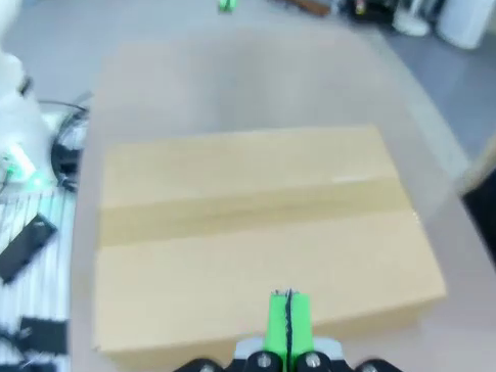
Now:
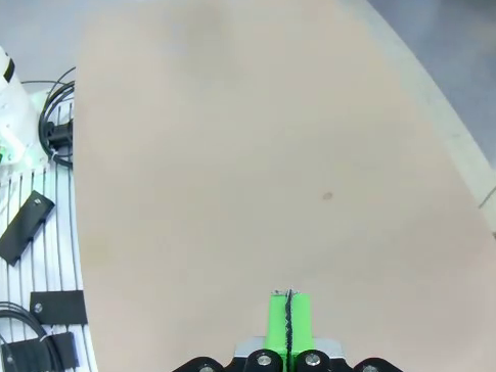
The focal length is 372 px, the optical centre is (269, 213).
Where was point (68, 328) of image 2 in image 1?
[52, 358]
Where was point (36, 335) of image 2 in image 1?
[17, 362]
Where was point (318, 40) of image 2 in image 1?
[343, 89]
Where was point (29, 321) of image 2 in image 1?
[12, 346]
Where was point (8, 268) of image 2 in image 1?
[3, 286]
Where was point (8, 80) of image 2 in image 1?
[24, 96]
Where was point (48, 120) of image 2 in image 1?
[62, 143]
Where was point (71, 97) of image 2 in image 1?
[87, 124]
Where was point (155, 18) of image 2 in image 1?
[180, 53]
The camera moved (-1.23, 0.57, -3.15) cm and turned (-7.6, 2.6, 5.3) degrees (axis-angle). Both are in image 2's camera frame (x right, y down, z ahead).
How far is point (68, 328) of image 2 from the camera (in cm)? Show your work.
Match in image 1: (52, 358)
Lens distortion: too large to triangulate
Depth by eye ≈ 53.9 cm
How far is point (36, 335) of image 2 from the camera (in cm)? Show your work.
Match in image 1: (17, 362)
Lens distortion: too large to triangulate
Depth by eye ≈ 52.3 cm
